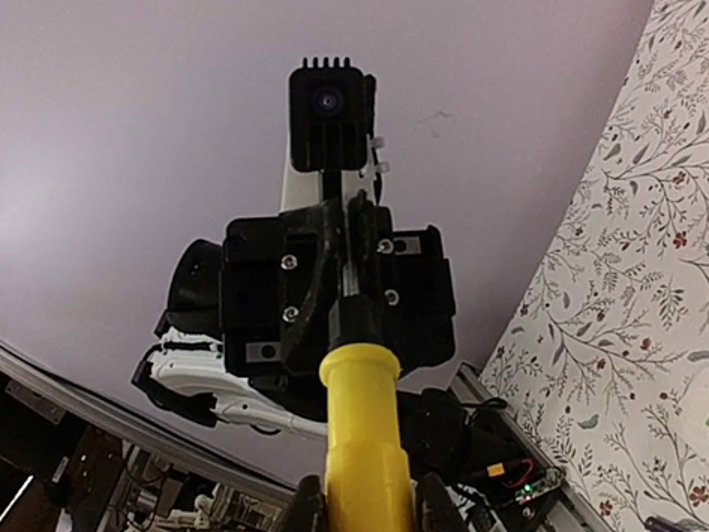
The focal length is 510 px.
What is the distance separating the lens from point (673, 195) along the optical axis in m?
0.45

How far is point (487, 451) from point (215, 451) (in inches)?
16.10

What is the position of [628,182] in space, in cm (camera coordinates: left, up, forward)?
(-31.7, 9.4, 52.9)

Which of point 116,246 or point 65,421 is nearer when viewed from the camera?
point 116,246

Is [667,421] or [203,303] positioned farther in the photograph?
[667,421]

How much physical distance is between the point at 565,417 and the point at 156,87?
0.61 metres

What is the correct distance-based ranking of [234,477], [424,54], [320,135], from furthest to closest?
[234,477]
[424,54]
[320,135]

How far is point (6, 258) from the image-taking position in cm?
61.2

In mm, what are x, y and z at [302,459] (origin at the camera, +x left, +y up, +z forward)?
(77, -284, 715)

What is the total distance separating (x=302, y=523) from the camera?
7.6 centimetres

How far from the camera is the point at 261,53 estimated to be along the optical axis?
0.61m

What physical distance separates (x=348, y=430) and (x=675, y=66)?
0.63 metres

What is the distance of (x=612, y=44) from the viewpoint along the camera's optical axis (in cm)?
66.7

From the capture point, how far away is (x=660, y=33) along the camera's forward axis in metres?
0.56

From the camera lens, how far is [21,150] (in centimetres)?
58.8

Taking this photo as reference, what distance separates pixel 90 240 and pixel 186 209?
14.4 centimetres

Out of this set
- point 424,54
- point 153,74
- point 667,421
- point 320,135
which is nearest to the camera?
point 320,135

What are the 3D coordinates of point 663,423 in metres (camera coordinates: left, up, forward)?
(-0.245, -0.130, 0.346)

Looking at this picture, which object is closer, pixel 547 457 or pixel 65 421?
pixel 547 457

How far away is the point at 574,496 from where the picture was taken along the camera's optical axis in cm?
40.0

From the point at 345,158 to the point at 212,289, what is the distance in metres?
0.11

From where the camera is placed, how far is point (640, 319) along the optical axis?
427 millimetres

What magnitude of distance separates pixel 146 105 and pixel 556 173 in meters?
0.57
